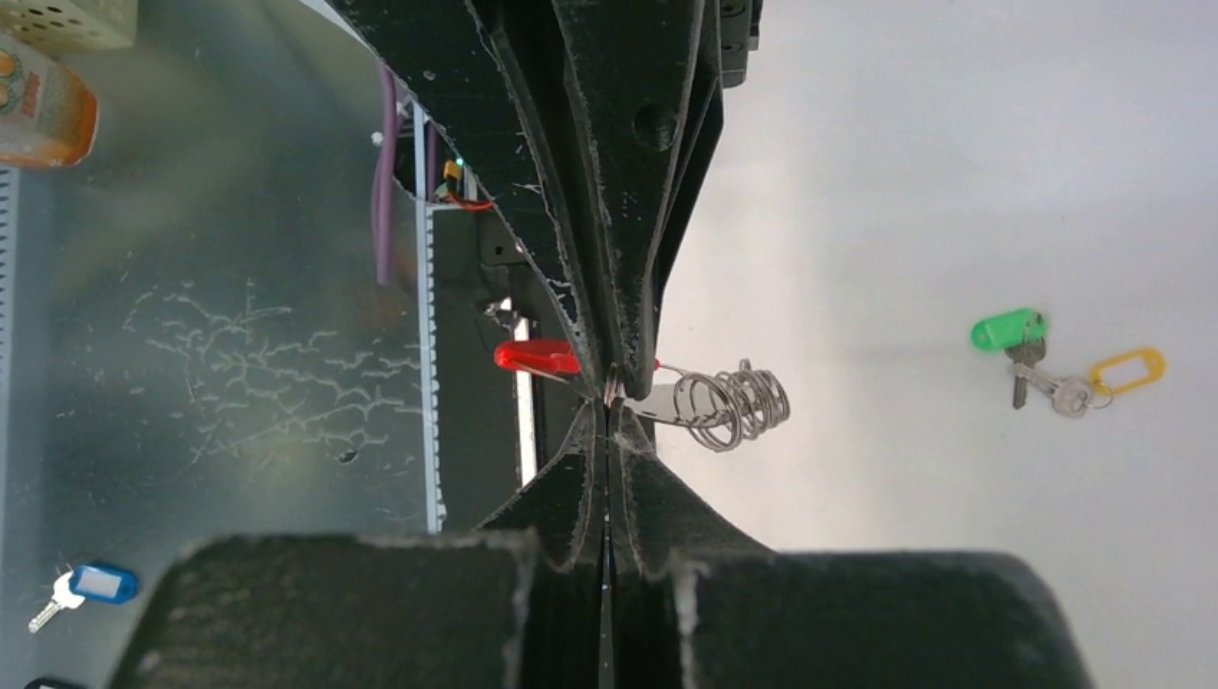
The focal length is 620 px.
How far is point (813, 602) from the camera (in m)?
0.031
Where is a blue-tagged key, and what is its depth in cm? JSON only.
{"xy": [99, 582], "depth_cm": 44.7}
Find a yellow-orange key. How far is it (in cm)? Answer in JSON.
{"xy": [1126, 372], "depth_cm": 40.5}
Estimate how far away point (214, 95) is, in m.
0.489
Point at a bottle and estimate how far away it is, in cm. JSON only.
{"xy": [48, 101], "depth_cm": 44.9}
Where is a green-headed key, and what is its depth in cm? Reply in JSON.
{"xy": [1017, 326], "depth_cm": 40.9}
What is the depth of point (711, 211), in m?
0.446
